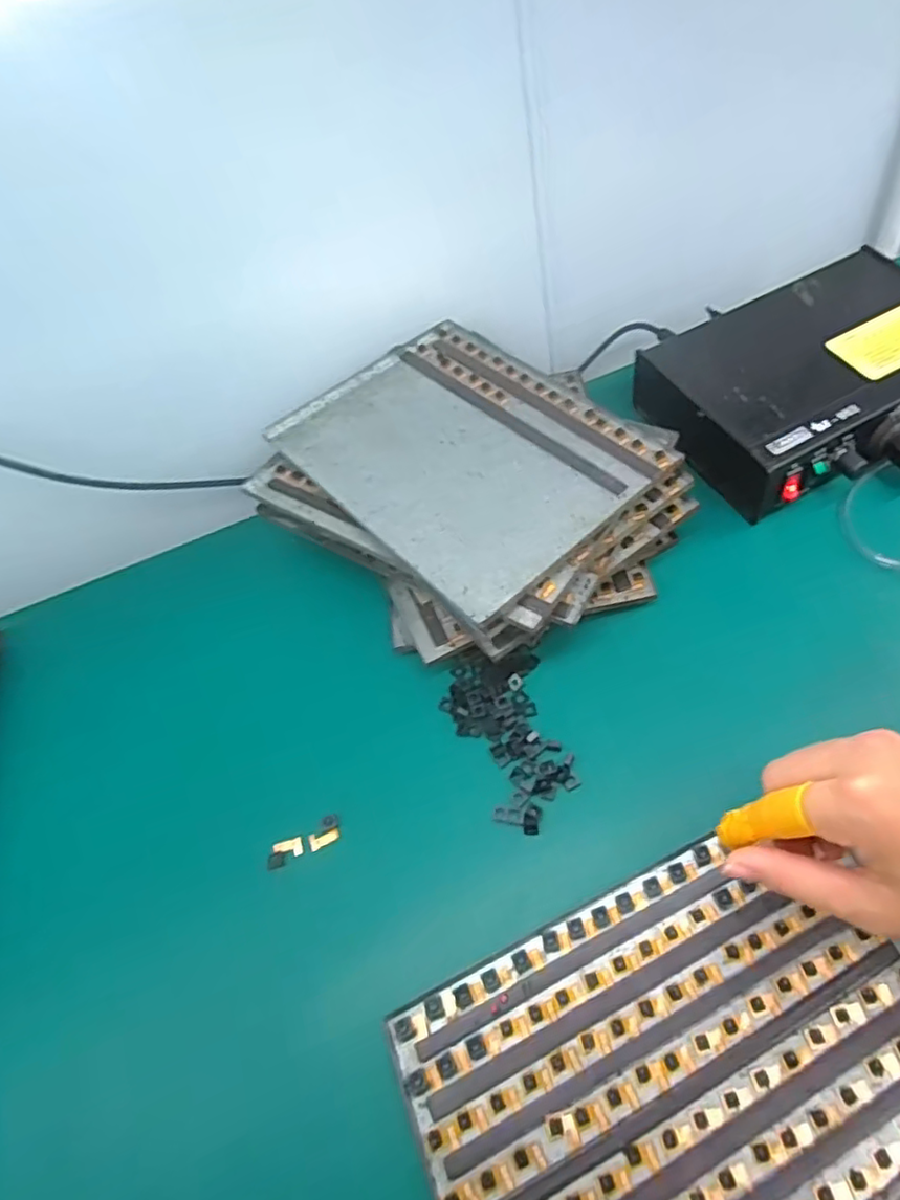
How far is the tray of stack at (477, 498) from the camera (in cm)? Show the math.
Edges: (387, 355), (622, 567)
Real span: about 22.4 cm
Span in pixels = sqrt((622 - 387)^2 + (567 - 355)^2) = 316 px
Focal length: about 670 px
Distance from the camera = focal length * real span / span in pixels = 670 * 22.4 / 316 = 47.5 cm
